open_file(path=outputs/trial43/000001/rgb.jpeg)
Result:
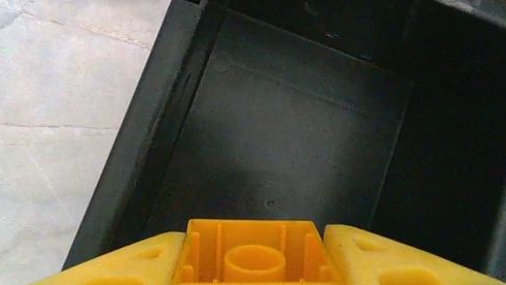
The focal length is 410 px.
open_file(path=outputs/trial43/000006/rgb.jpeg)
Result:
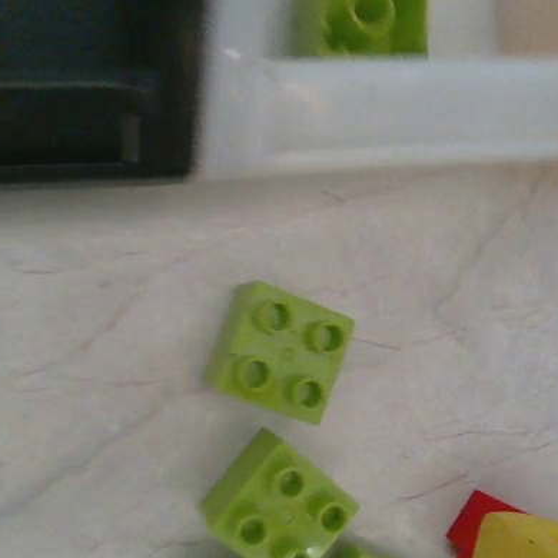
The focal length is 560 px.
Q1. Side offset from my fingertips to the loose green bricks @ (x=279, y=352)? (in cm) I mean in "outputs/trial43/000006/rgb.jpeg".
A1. The left-right offset of the loose green bricks @ (x=279, y=352) with respect to the end effector is 1.5 centimeters to the right.

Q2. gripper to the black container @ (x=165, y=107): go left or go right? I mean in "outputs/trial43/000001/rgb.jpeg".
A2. To bring the tool in line with the black container @ (x=165, y=107), nudge it left.

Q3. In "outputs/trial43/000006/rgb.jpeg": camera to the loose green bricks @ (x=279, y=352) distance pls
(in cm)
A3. From where the picture was taken, the loose green bricks @ (x=279, y=352) are about 15.1 centimeters away.

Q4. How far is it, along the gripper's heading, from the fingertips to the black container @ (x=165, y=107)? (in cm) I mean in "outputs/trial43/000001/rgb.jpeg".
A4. The gripper's remaining advance to be level with the black container @ (x=165, y=107) is 3.0 centimeters.

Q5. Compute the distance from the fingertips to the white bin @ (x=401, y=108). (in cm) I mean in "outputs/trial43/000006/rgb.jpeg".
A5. The white bin @ (x=401, y=108) sits 10.8 centimeters from the gripper's fingertips.

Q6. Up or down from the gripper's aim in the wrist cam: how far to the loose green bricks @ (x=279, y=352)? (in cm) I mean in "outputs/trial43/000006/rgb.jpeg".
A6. To bring the jaws onto the loose green bricks @ (x=279, y=352) vertically in the wrist view, the gripper should travel 0.1 centimeters up.

